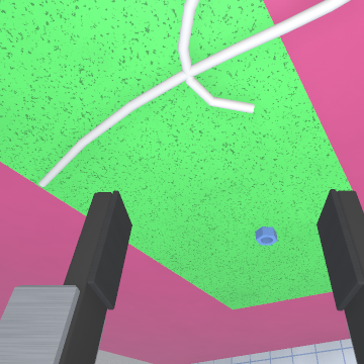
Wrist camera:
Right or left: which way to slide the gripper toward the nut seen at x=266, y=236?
right
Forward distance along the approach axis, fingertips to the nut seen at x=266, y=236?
~99mm
